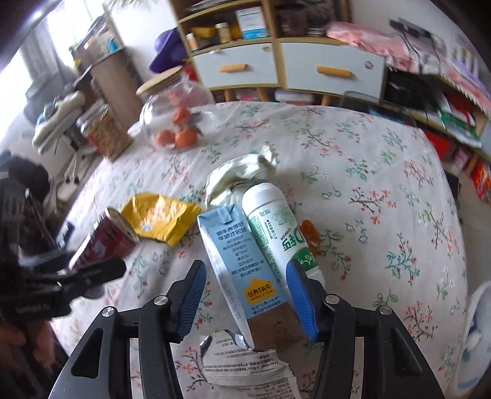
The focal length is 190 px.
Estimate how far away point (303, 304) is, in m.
0.082
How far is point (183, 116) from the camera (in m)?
0.244
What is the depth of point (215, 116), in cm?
30.6
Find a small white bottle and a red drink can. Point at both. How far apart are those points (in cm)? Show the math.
Small white bottle: at (278, 236), depth ≈ 13.2 cm
Red drink can: at (113, 237), depth ≈ 12.8 cm
Difference in the image plane ≈ 13.3 cm
Depth difference = 13.2 - 12.8 = 0.4 cm
Distance = sqrt(difference in the image plane^2 + depth difference^2) = sqrt(13.3^2 + 0.4^2) = 13.3 cm
